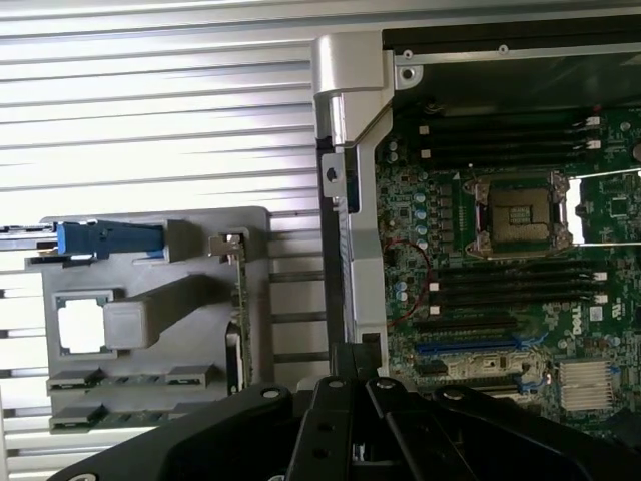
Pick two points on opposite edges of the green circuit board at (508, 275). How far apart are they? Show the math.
True size ~ 25.5 cm
Edges: (508, 115), (508, 396)
Apparent size = 396 - 115 = 281 px
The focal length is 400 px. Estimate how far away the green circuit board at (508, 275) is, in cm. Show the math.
Depth = focal length * true size / apparent size = 400 * 25.5 / 281 = 36.3 cm
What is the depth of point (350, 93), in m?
0.206
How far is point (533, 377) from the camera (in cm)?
36.3
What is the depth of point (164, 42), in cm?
37.1
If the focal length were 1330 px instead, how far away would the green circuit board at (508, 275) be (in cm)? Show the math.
Depth = focal length * true size / apparent size = 1330 * 25.5 / 281 = 120.7 cm
